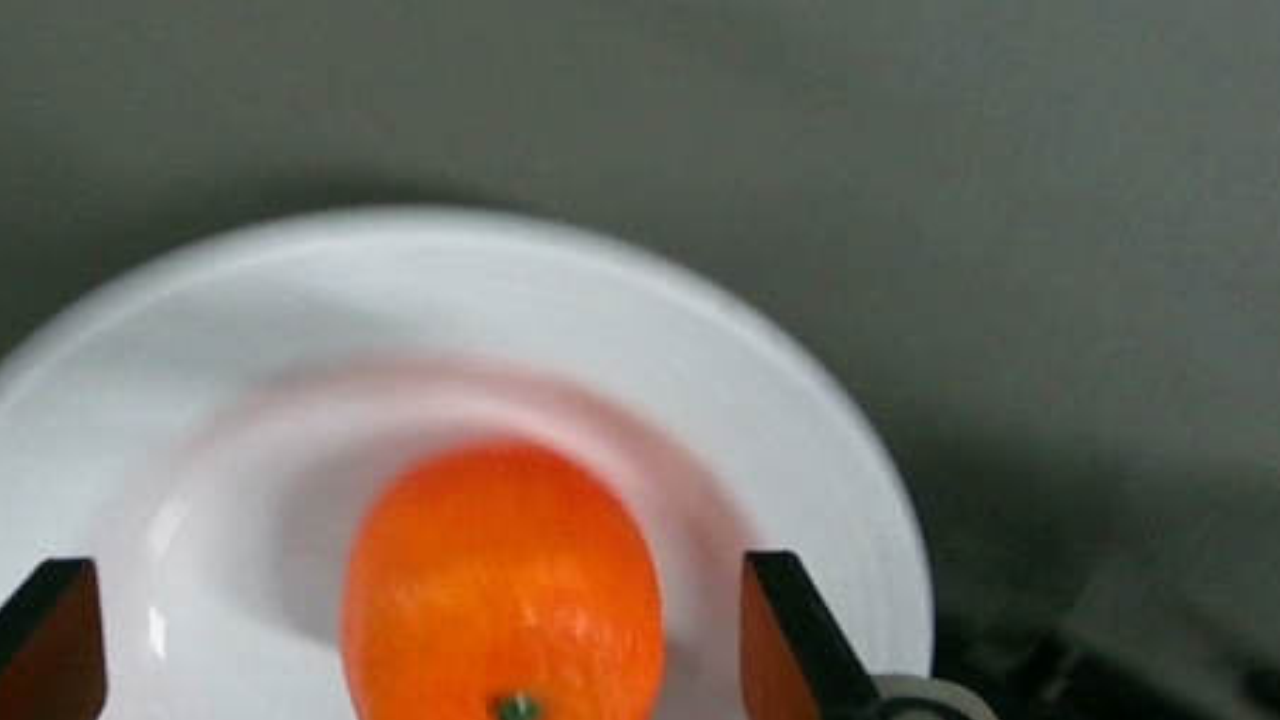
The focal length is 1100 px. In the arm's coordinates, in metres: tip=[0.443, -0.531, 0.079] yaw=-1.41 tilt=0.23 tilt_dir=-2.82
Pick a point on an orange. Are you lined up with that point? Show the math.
Orange: at (504, 619)
Where the gripper would land: (432, 405)
Error right in the image ~ 0.014 m
Error up in the image ~ -0.022 m
Image right, in the arm's axes = (cos(yaw), sin(yaw)) = (cos(-1.41), sin(-1.41)) = (0.160, -0.987)
Image up, in the arm's axes = (-sin(yaw), cos(yaw)) = (0.987, 0.160)
Move = error right * image right + error up * image up = 0.014 * (0.160, -0.987) + (-0.022) * (0.987, 0.160) = (-0.019, -0.017) m
New position = tip + move = (0.443, -0.531) + (-0.019, -0.017) = (0.424, -0.548) m
Distance to move = sqrt((-0.019)**2 + (-0.017)**2) = 0.025 m
Lined up (within 0.02 m)? 0.025 >= 0.02, so no
